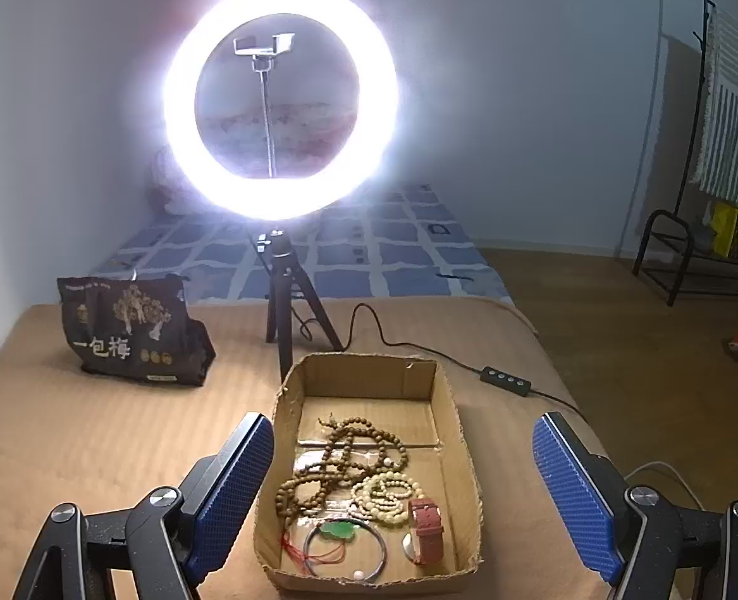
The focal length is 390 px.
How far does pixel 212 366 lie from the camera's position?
1.682 feet

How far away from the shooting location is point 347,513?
0.322m

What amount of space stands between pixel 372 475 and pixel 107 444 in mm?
322

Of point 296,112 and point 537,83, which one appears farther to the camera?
point 537,83

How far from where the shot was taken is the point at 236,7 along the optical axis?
295 mm

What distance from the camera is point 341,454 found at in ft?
1.245

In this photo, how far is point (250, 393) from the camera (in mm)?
473

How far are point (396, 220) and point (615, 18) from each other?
1.549 metres

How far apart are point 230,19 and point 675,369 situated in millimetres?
1443

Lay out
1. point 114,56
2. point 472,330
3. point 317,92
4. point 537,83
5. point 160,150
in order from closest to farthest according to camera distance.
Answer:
point 317,92, point 472,330, point 114,56, point 160,150, point 537,83

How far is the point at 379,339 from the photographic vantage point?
0.585 meters

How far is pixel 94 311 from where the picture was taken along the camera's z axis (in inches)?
17.47

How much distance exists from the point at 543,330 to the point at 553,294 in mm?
289

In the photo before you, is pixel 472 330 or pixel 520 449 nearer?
pixel 520 449

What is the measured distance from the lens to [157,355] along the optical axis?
451 millimetres

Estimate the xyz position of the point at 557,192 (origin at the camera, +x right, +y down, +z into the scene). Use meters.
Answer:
(0.907, -0.532, 1.690)

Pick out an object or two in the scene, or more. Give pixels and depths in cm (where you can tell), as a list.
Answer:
- black clothes rack (682,262)
- lit ring light (280,100)
- pale wall (506,50): 136.1 cm
- box (285,430): 37.5 cm
- tan blanket (95,430): 38.6 cm
- small black tripod (283,300): 45.7 cm

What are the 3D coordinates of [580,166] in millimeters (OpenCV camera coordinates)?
(1015, -664, 1614)
